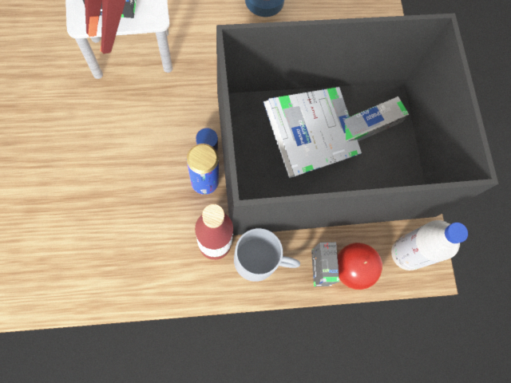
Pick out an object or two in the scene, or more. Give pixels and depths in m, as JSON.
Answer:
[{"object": "mug", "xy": [260, 255], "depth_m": 0.886}, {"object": "can", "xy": [204, 168], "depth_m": 0.789}]

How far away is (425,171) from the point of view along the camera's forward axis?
943 millimetres

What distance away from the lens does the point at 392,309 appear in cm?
167.0

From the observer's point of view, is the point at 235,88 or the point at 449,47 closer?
the point at 449,47

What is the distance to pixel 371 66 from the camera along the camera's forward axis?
93.2cm

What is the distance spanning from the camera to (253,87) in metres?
0.962

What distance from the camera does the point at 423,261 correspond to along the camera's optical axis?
0.808 m

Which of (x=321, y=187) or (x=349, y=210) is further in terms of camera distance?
(x=321, y=187)

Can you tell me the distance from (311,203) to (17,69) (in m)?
0.663

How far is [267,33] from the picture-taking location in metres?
0.788

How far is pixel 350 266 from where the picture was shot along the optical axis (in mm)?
824

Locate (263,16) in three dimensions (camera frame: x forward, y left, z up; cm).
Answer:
(102.7, -1.8, 37.4)

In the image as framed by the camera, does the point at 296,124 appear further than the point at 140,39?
No

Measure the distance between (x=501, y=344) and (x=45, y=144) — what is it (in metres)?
1.581

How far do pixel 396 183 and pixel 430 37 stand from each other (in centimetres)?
27.4

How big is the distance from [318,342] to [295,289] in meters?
0.827

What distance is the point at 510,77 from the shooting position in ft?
6.448

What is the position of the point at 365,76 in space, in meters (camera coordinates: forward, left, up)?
(0.967, -0.221, 0.232)
